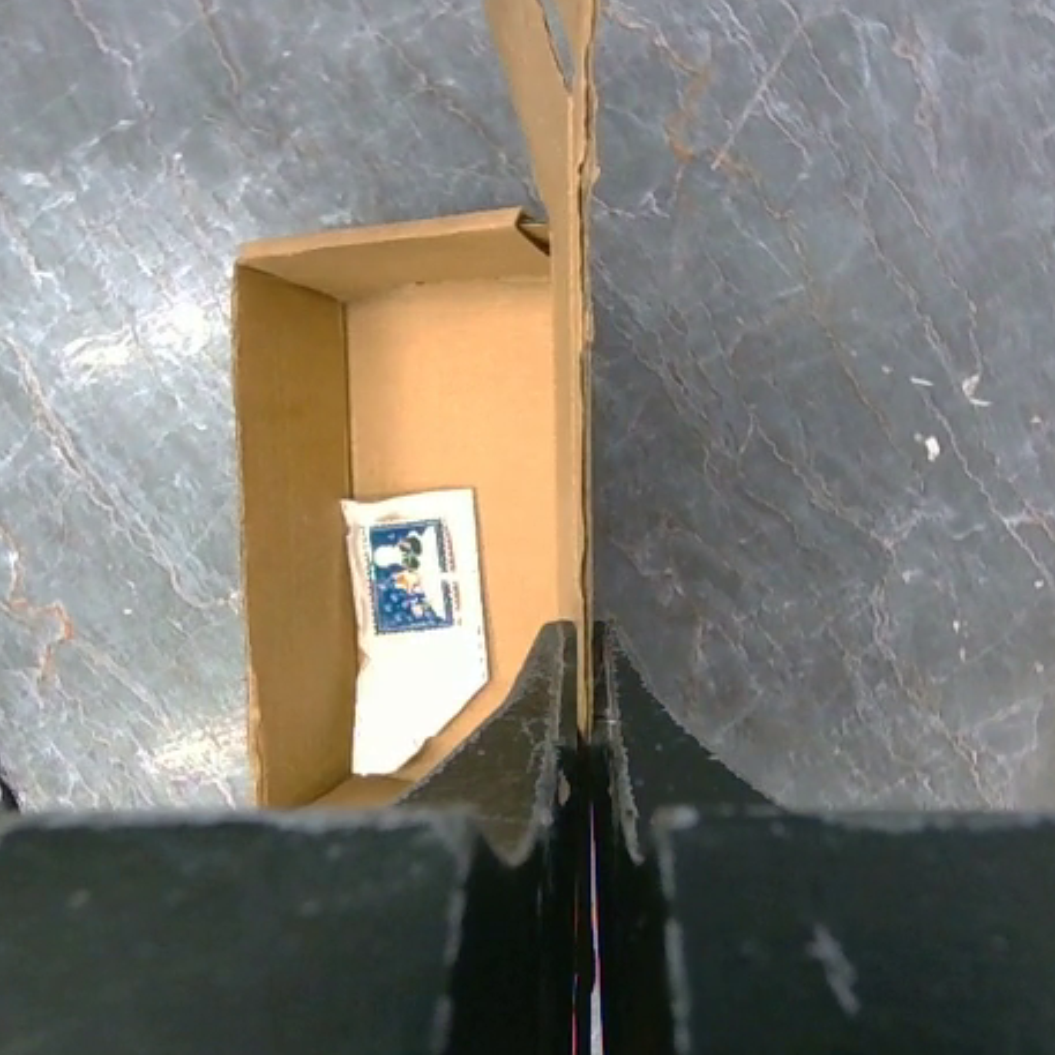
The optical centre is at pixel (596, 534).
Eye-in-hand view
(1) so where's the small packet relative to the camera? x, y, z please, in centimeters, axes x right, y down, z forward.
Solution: [-6.2, 0.3, 30.3]
